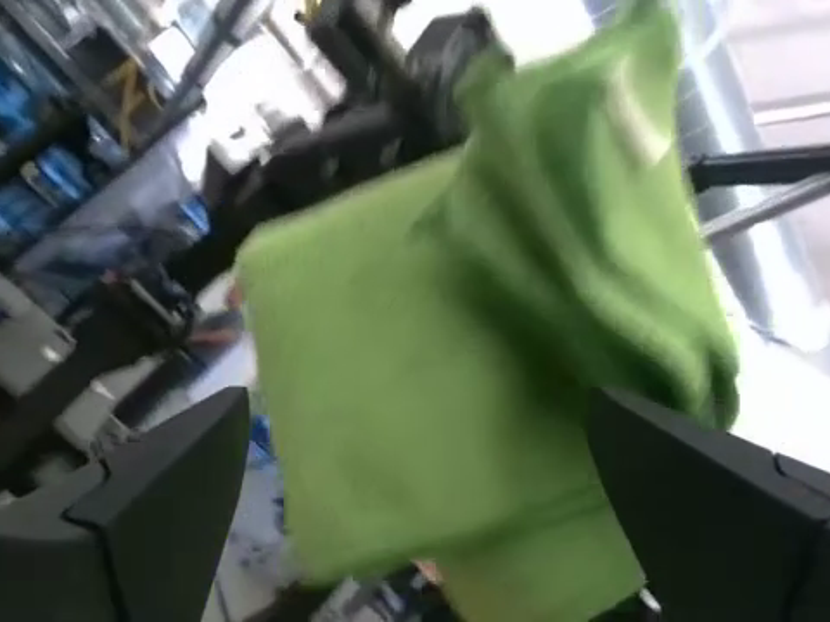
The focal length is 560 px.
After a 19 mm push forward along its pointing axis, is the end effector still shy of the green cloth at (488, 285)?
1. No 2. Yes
2

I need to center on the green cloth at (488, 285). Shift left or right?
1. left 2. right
2

